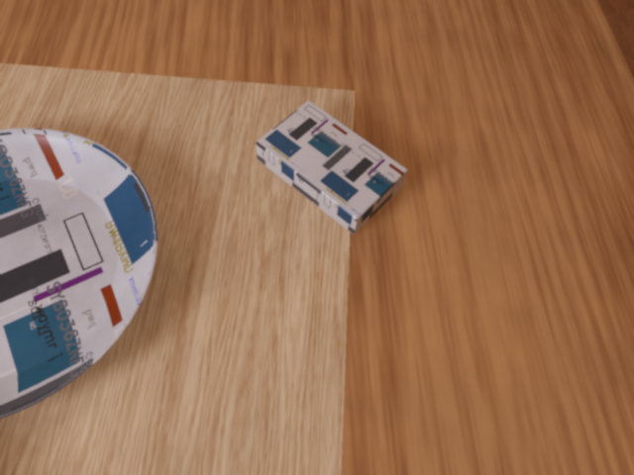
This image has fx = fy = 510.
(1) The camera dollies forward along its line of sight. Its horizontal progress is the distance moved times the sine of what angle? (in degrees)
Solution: ~29°.
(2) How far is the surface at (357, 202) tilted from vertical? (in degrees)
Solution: ~90°.
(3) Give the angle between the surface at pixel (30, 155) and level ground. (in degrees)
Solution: ~31°.
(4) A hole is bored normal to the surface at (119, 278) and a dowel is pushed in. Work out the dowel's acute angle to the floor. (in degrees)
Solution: ~64°.
